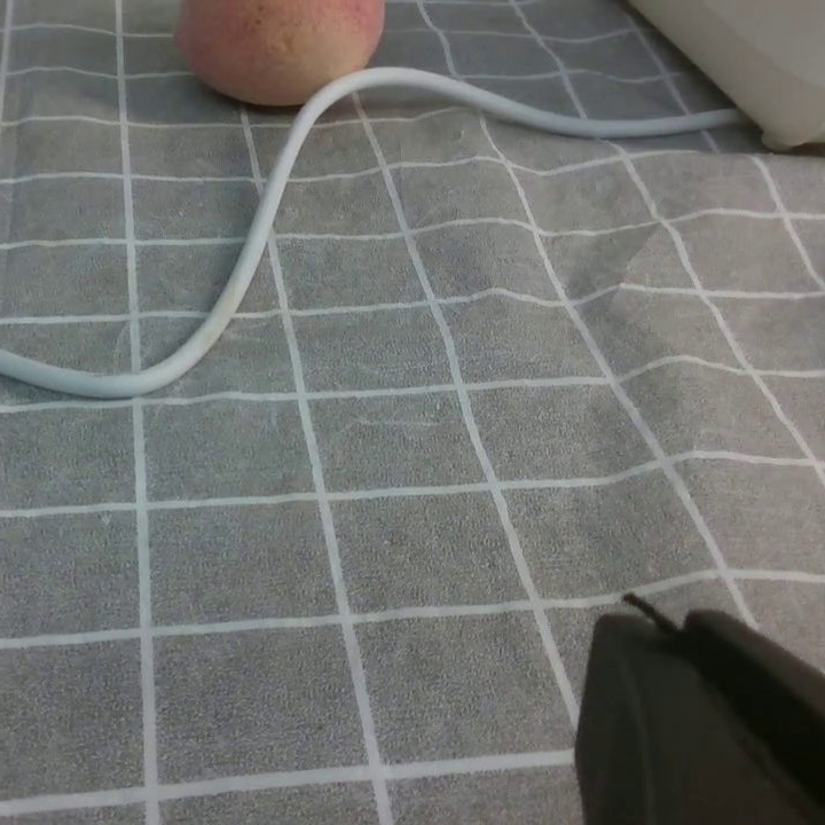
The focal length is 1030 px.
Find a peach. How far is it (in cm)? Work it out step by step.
Pixel: (266, 49)
Opposite edges: (181, 53), (374, 53)
Span in the image = 374 - 181 = 193 px
Physical span ≈ 7.4 cm
Depth = focal length * physical span / span in the image = 1030 * 7.4 / 193 = 39.5 cm
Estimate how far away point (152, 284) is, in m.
0.326
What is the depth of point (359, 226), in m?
0.368
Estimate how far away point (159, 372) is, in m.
0.294
